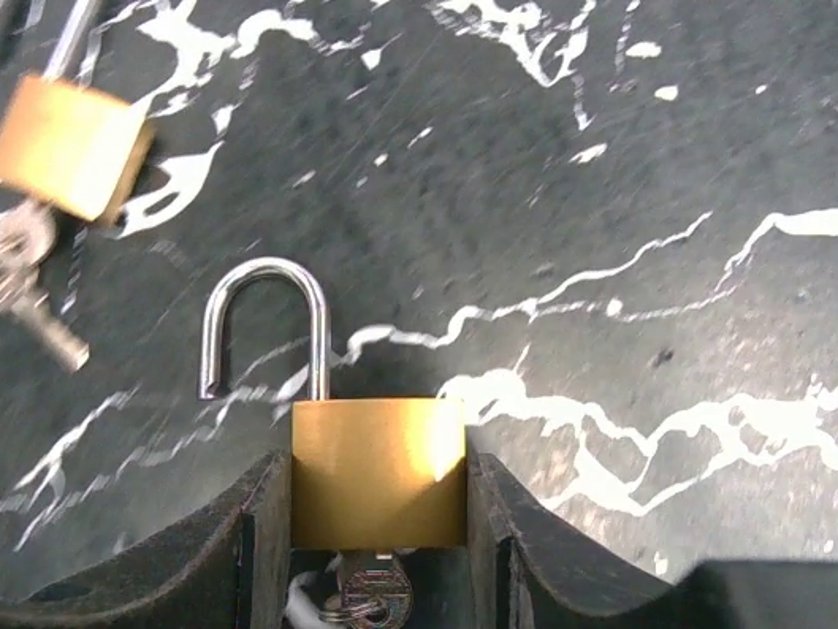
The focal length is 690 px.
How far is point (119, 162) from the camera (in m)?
0.15
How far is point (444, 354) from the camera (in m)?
0.16
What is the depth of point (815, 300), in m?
0.16
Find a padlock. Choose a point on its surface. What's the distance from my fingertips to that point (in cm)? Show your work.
Where the fingertips would meet: at (380, 468), depth: about 14.9 cm
Padlock: at (72, 135), depth: about 15.2 cm
Ahead = object depth - fingertip depth = 15.2 - 14.9 = 0.3 cm
Right of the fingertips: about -6.9 cm
Down from the fingertips: about -7.4 cm
Straight-line distance = sqrt(ahead^2 + right^2 + down^2) = sqrt(0.3^2 + (-6.9)^2 + (-7.4)^2) = 10.1 cm
